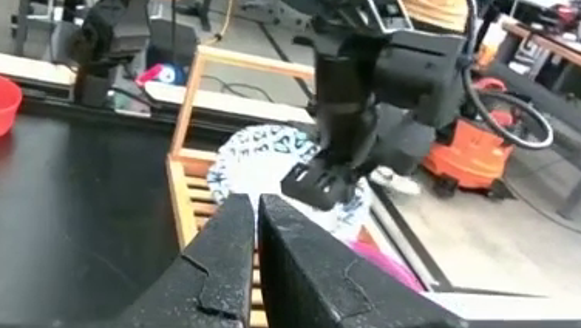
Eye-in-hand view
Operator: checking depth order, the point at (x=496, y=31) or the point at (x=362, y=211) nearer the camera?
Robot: It looks like the point at (x=362, y=211) is nearer.
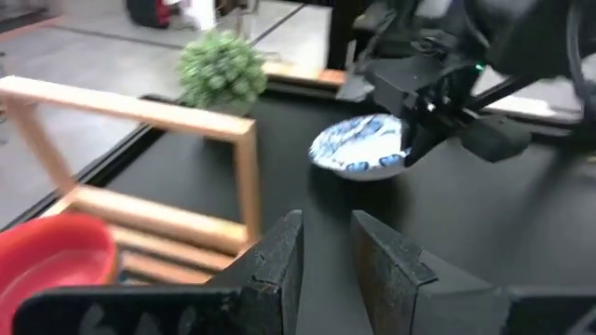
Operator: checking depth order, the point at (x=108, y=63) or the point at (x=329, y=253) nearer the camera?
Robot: It looks like the point at (x=329, y=253) is nearer.
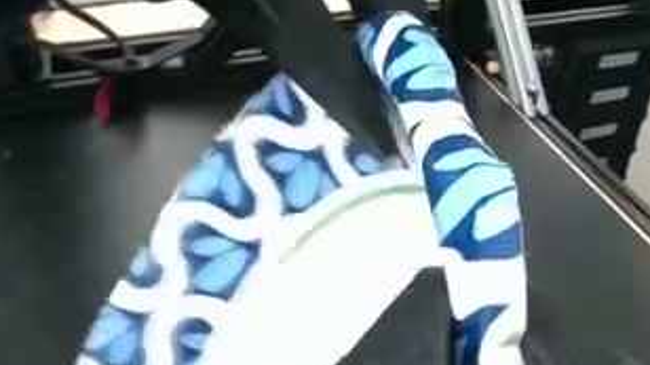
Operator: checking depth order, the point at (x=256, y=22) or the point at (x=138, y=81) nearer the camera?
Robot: It looks like the point at (x=256, y=22) is nearer.
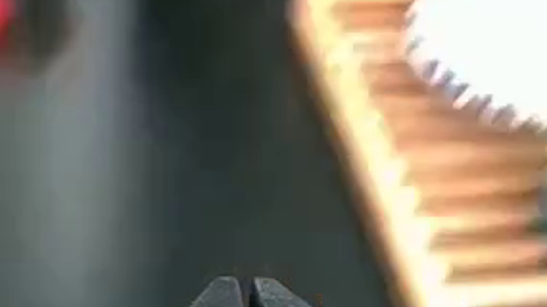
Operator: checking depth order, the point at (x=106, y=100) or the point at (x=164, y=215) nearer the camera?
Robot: It looks like the point at (x=164, y=215) is nearer.
